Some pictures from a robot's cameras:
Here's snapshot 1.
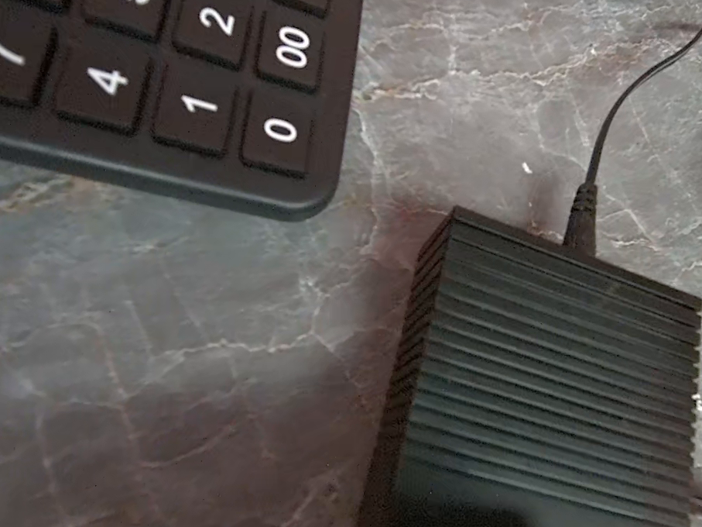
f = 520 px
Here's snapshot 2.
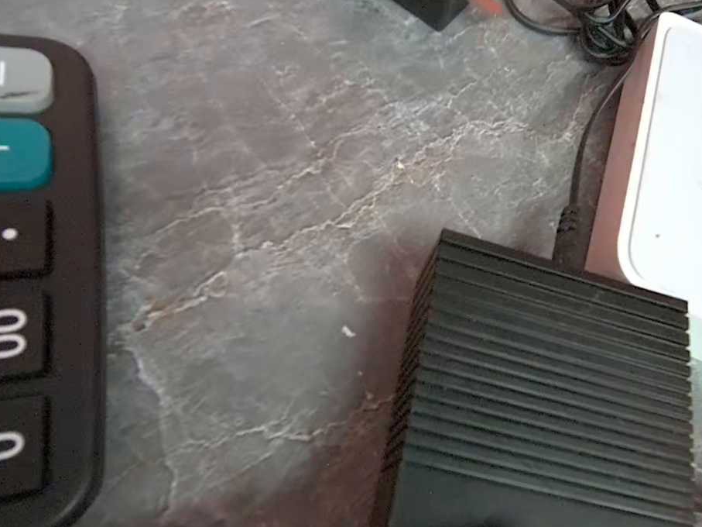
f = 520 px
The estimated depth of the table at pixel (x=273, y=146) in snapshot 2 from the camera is 0.165 m.
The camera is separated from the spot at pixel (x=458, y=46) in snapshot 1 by 0.161 m.
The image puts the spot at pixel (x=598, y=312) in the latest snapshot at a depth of 0.113 m.
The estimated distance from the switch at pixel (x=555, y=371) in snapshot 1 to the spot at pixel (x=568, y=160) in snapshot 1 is 0.077 m.
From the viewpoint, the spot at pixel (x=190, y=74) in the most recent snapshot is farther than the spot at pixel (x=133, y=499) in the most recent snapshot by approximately 0.053 m.
